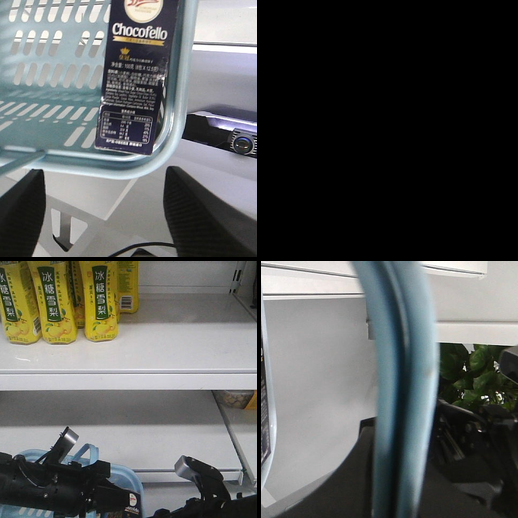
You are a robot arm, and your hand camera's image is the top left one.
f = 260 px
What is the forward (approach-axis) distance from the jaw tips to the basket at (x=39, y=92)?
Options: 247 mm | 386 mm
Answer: 247 mm
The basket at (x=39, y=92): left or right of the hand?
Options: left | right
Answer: left
